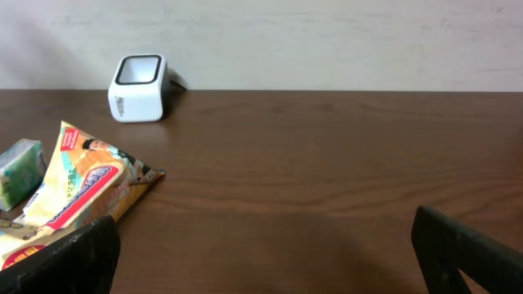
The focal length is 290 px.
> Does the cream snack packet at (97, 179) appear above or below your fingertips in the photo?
above
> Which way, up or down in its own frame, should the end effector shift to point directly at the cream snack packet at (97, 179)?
down
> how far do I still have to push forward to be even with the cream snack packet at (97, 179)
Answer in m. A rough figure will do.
0.17 metres
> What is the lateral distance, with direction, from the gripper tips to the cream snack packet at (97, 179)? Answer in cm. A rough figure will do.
left 16 centimetres
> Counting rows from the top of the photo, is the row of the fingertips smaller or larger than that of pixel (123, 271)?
smaller
